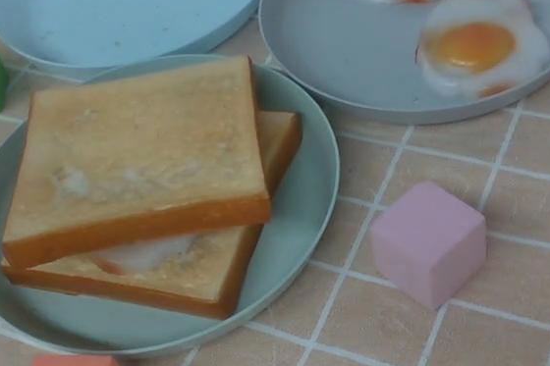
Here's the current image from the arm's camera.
Do you know how wide the toast seen at (139, 162) is?
4.5 in.
From where this photo was taken, how far away is the plate seen at (340, 39)?
19.9 in.
